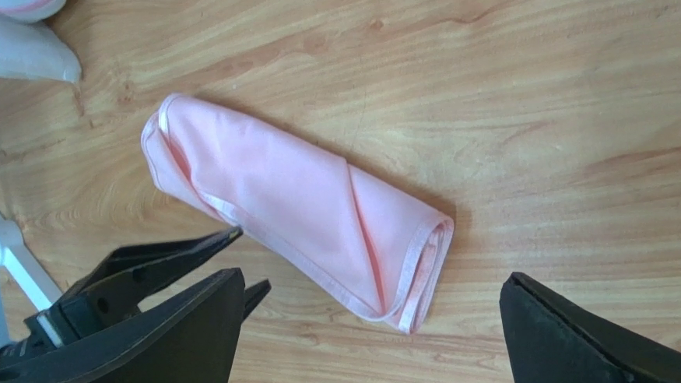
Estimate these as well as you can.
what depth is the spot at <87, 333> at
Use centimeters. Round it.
From the lens, the spot at <87, 333> is about 23 cm away.
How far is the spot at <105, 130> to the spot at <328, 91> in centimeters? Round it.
The real-world distance between the spot at <105, 130> and the spot at <328, 91> is approximately 28 cm.
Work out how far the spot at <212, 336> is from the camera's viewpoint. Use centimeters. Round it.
The camera sees the spot at <212, 336> at a depth of 12 cm.
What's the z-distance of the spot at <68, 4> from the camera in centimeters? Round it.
Along the camera's viewing axis, the spot at <68, 4> is 52 cm out.
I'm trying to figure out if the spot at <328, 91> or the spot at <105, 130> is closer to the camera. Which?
Out of the spot at <328, 91> and the spot at <105, 130>, closest to the camera is the spot at <328, 91>.
